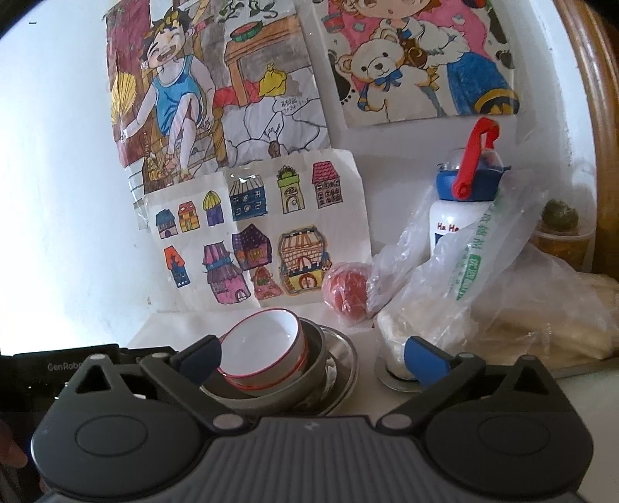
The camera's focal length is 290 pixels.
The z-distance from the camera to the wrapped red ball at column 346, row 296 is 13.7 in.
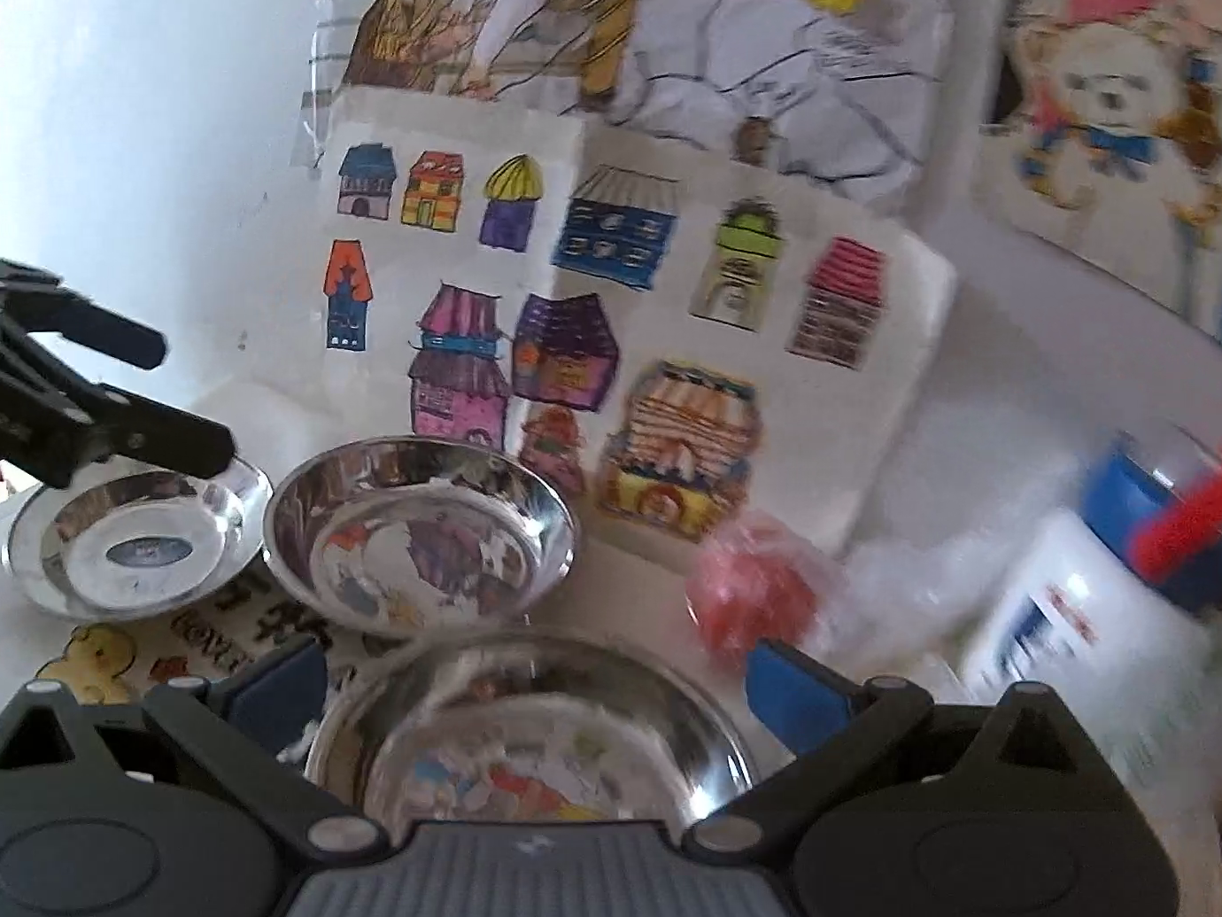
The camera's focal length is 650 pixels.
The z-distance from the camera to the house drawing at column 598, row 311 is 13.6 in.
